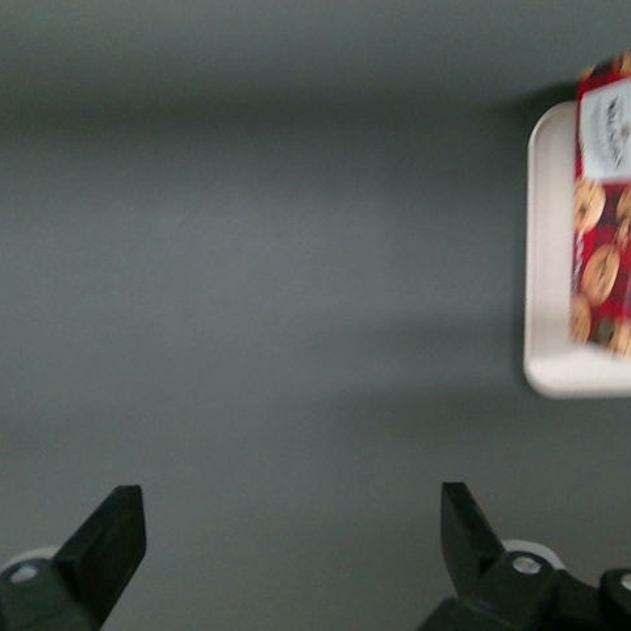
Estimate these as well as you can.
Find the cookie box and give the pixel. (x=621, y=199)
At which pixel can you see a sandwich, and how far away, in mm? I don't see any sandwich in this image.
